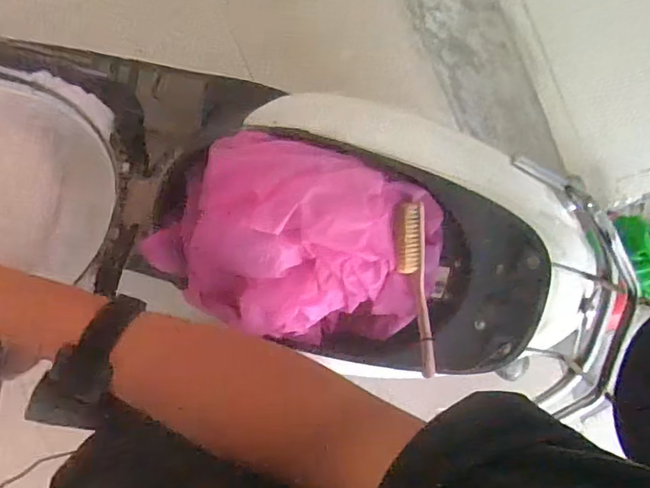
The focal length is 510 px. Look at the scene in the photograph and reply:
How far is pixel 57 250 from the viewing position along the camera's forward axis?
645mm

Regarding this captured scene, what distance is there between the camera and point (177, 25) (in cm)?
132.0

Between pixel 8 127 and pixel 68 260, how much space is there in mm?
194

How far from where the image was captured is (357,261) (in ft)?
2.052

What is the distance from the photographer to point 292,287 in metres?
0.646

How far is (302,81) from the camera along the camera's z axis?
1538 mm

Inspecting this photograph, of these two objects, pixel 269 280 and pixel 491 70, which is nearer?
pixel 269 280

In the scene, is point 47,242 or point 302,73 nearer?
point 47,242

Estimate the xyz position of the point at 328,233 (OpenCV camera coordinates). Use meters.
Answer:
(0.005, -0.012, 0.602)

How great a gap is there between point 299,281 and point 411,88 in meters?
0.935

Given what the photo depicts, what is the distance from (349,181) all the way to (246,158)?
0.130m

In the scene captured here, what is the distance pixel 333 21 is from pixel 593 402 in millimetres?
1240

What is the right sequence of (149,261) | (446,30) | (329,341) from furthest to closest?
(446,30), (329,341), (149,261)

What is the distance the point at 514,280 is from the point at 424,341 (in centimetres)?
14.0

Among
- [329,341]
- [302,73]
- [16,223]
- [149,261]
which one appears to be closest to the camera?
[16,223]

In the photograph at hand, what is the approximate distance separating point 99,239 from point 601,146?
1.421 metres

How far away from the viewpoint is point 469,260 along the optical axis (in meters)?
0.676

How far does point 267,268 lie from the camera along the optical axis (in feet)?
2.047

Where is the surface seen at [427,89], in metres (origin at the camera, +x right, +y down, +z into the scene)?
(0.282, -0.426, 1.403)

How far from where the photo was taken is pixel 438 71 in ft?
4.533

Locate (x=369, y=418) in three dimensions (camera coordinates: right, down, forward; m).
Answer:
(0.027, 0.106, 0.307)

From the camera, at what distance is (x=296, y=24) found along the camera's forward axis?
58.40 inches

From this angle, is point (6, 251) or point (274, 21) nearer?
point (6, 251)
